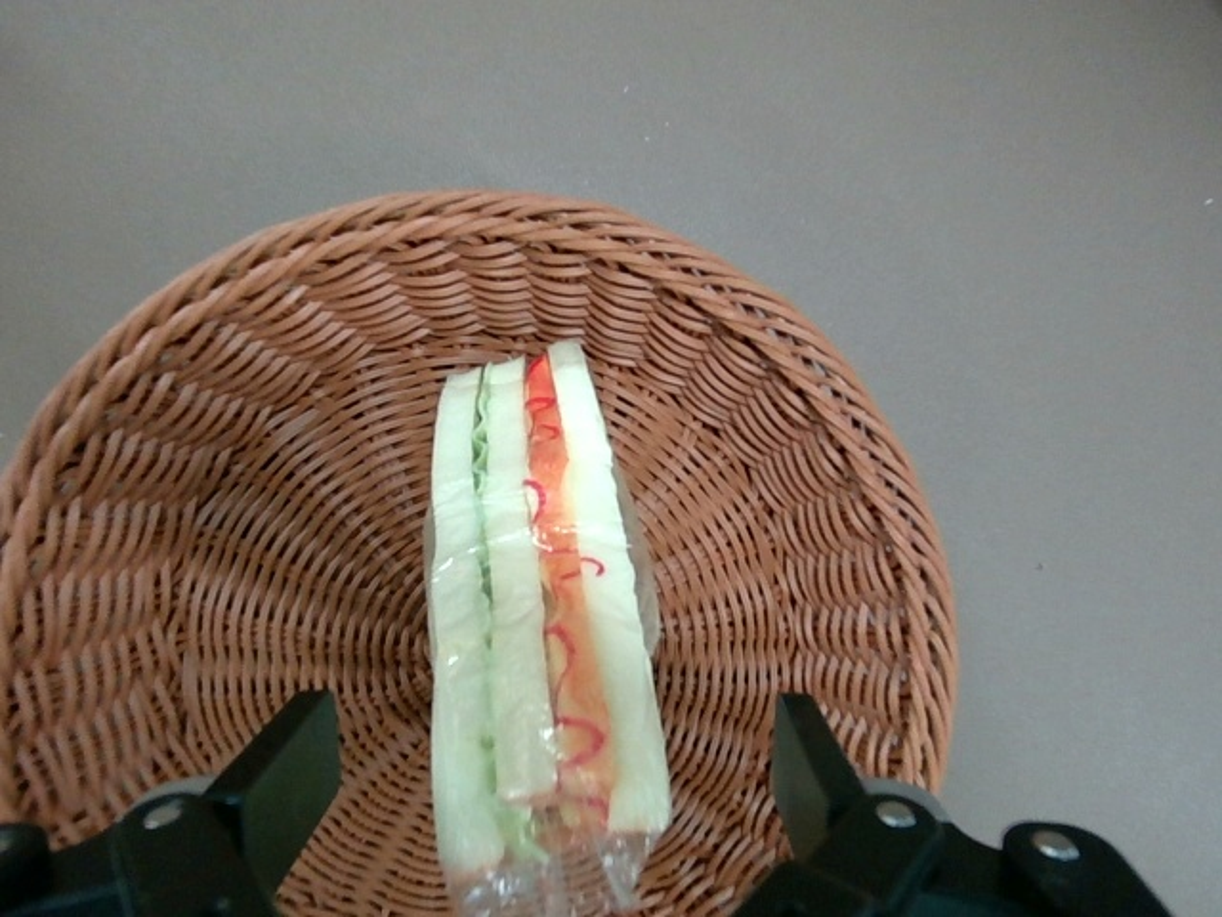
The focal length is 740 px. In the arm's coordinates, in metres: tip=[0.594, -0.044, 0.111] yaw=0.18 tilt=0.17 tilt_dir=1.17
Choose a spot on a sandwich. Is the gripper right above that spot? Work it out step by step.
Sandwich: at (545, 612)
Spot straight below the gripper: (561, 705)
Offset right in the picture ≈ -0.003 m
Offset up in the picture ≈ 0.021 m
Picture right, in the arm's axes = (cos(yaw), sin(yaw)) = (cos(0.18), sin(0.18)) = (0.984, 0.179)
Picture up, in the arm's axes = (-sin(yaw), cos(yaw)) = (-0.179, 0.984)
Move = offset right × picture right + offset up × picture up = -0.003 × (0.984, 0.179) + 0.021 × (-0.179, 0.984) = (-0.007, 0.020) m
Target = tip + move = (0.594, -0.044) + (-0.007, 0.020) = (0.587, -0.024) m
Distance to move = √((-0.007)² + 0.020²) = 0.021 m
Lined up (within 0.02 m)? 0.021 ≥ 0.02, so no
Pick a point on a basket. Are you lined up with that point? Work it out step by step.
Basket: at (230, 516)
Spot straight below the gripper: (561, 705)
Offset right in the picture ≈ -0.110 m
Offset up in the picture ≈ 0.035 m
Picture right, in the arm's axes = (cos(yaw), sin(yaw)) = (cos(0.18), sin(0.18)) = (0.984, 0.179)
Picture up, in the arm's axes = (-sin(yaw), cos(yaw)) = (-0.179, 0.984)
Move = offset right × picture right + offset up × picture up = -0.110 × (0.984, 0.179) + 0.035 × (-0.179, 0.984) = (-0.115, 0.015) m
Target = tip + move = (0.594, -0.044) + (-0.115, 0.015) = (0.479, -0.029) m
Distance to move = √((-0.115)² + 0.015²) = 0.116 m
Lined up (within 0.02 m)? 0.116 ≥ 0.02, so no
